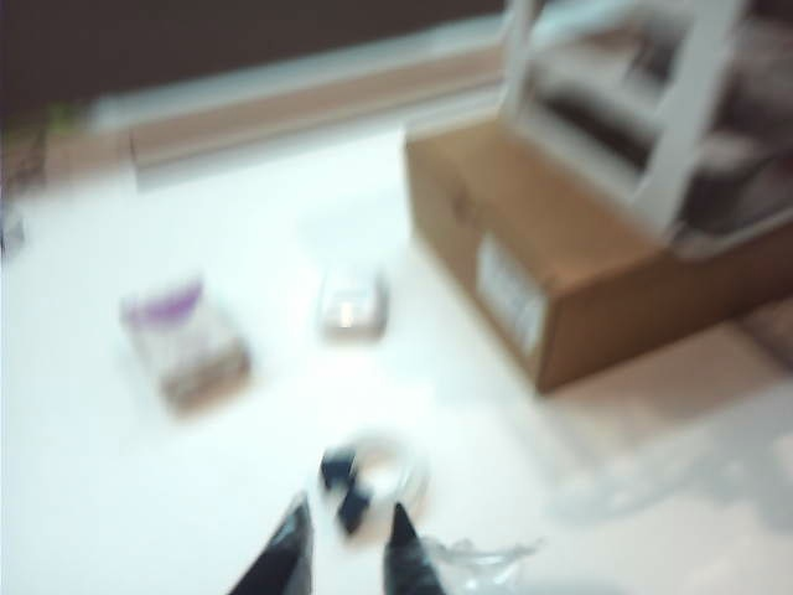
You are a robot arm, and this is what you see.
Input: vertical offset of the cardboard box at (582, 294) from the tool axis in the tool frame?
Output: down 51 millimeters
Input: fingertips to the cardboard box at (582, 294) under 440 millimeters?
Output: yes
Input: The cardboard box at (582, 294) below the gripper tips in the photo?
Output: no
